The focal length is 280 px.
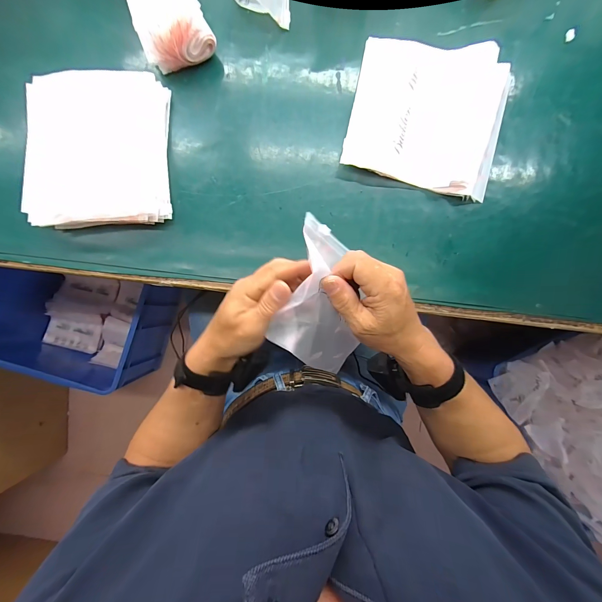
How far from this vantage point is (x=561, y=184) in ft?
1.262

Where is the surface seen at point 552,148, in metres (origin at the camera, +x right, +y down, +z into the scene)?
(0.351, -0.214, 0.382)

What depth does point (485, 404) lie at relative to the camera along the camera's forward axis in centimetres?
31.1

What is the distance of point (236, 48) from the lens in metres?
0.392

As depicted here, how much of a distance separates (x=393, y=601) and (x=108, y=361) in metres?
1.147

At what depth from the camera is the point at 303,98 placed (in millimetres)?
386

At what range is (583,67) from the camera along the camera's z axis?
0.397 meters

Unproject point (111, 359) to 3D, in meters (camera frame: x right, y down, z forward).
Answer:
(-0.697, 0.214, 1.023)

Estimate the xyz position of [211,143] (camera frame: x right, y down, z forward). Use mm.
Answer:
(-126, -221, 387)

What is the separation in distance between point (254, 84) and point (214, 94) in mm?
59

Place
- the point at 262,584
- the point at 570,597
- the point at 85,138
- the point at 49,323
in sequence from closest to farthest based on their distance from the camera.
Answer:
the point at 262,584, the point at 570,597, the point at 85,138, the point at 49,323

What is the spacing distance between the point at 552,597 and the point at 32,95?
706mm

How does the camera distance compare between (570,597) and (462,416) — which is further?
(462,416)

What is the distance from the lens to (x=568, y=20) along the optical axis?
0.393 meters

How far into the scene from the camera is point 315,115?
0.386 m

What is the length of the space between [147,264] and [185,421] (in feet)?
0.692

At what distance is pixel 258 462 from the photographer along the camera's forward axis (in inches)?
10.17

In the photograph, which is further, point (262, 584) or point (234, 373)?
point (234, 373)

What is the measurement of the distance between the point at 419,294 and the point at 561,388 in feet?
2.721

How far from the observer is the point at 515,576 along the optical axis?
0.190m

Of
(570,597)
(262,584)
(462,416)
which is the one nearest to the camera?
(262,584)

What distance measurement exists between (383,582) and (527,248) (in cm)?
41.6

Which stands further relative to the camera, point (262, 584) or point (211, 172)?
point (211, 172)
